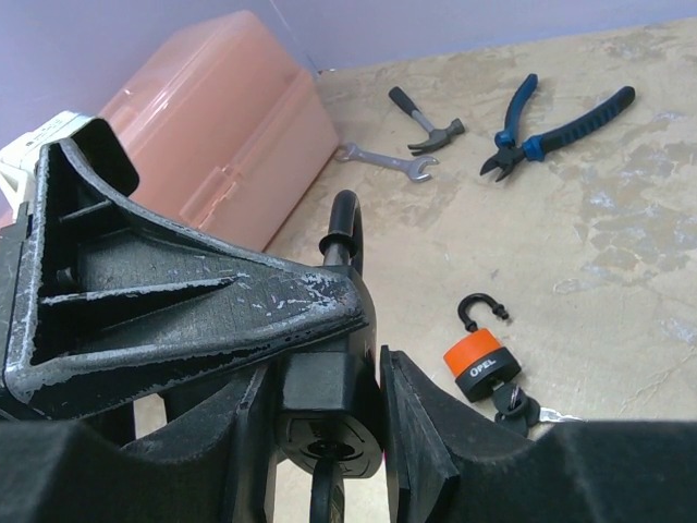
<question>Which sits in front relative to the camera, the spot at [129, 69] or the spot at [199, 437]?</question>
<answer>the spot at [199, 437]</answer>
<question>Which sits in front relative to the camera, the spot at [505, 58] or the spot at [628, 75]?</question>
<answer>the spot at [628, 75]</answer>
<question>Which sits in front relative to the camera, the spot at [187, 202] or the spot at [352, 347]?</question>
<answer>the spot at [352, 347]</answer>
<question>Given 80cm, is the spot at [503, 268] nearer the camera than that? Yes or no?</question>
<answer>yes</answer>
